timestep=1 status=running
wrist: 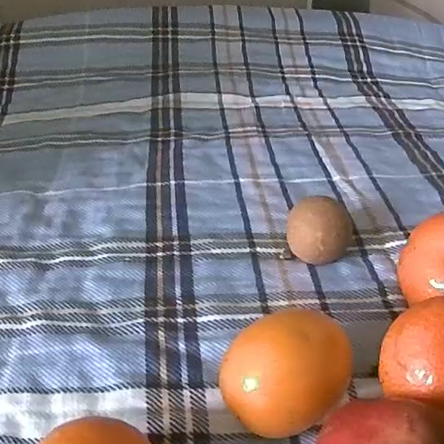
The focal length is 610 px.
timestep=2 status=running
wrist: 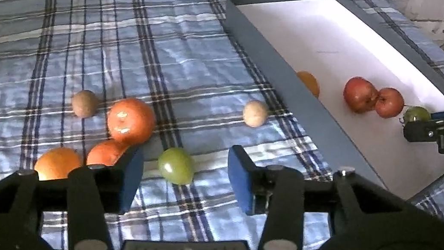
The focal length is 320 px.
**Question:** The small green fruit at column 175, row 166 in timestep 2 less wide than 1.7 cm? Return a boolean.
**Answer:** false

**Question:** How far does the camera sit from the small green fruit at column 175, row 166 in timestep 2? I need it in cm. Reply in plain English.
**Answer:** Looks like 23.0 cm.

